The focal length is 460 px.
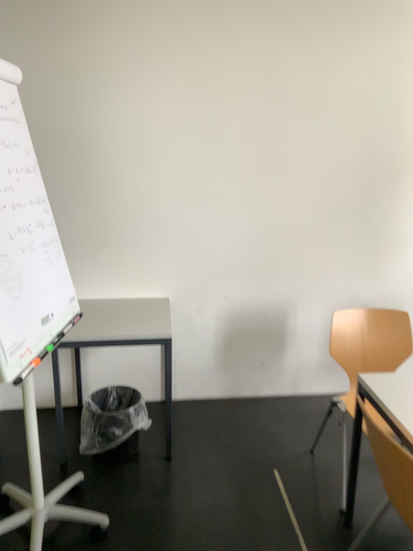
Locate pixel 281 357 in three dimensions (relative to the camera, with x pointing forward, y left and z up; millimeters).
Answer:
(3078, -513, -592)

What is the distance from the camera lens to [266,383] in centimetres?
312

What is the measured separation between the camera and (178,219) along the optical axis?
2775mm

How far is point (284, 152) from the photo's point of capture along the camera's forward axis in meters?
2.74

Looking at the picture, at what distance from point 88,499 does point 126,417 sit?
0.43m

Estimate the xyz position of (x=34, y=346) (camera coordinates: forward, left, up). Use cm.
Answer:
(158, 59, -27)

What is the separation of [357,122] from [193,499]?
2.27 meters

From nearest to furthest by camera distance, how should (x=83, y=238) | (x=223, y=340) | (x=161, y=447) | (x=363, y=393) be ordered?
(x=363, y=393), (x=161, y=447), (x=83, y=238), (x=223, y=340)

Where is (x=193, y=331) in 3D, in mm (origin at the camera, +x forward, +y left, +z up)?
(2969, 78, -403)

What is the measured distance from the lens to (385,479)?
151 cm

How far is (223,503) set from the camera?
7.05ft

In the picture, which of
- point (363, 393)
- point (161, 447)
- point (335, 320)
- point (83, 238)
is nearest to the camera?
point (363, 393)

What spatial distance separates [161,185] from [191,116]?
431mm

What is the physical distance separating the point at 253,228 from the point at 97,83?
123 centimetres

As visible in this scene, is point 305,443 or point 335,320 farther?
point 305,443

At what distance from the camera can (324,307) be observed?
301 centimetres

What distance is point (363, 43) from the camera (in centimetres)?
263

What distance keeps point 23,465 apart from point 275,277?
1.78m

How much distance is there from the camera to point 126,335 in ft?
7.70

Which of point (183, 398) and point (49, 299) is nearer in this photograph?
point (49, 299)

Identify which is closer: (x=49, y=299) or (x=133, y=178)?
(x=49, y=299)

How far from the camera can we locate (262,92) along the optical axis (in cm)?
264

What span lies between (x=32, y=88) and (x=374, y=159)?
2.04 m
